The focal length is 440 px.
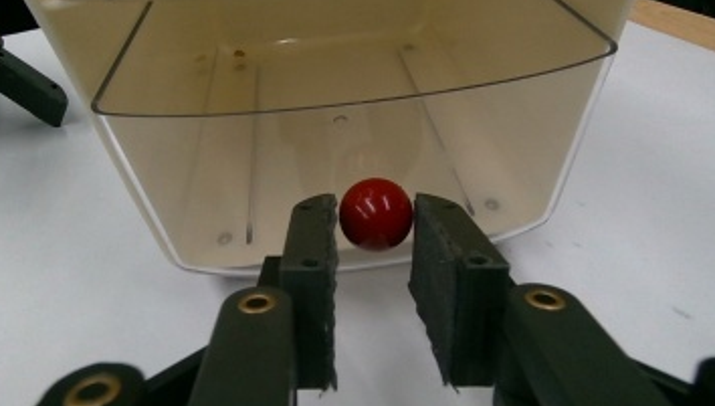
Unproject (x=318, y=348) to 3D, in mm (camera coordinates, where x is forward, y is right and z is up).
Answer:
(74, -7, -24)

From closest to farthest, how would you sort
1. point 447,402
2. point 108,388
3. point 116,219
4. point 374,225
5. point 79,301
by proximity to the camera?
point 108,388, point 374,225, point 447,402, point 79,301, point 116,219

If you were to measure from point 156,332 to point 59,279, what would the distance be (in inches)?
1.98

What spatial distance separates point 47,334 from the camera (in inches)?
5.68

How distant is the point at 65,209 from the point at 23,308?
0.05 meters

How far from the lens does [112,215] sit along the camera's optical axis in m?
0.18

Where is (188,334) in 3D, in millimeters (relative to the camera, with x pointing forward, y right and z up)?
(143, -56, -44)

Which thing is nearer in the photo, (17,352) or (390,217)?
(390,217)

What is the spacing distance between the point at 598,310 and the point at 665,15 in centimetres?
30.5

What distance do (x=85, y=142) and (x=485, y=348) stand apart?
22.9 cm

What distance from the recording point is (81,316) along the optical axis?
0.15 meters

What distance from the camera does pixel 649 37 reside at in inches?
10.99

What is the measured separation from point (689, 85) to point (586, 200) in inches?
4.63

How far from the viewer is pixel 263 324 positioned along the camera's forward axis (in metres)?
0.06

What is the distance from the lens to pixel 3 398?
12.9cm

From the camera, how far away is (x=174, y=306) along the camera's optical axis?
151mm

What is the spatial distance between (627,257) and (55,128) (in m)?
0.28

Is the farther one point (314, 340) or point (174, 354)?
point (174, 354)

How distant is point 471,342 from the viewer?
7.6 cm

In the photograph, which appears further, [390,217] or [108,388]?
[390,217]

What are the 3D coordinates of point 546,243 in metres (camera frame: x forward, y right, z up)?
(0.167, 0.070, -0.015)

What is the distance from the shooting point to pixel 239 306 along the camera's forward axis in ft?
0.21

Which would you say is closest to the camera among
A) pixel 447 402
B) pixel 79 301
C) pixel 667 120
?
pixel 447 402
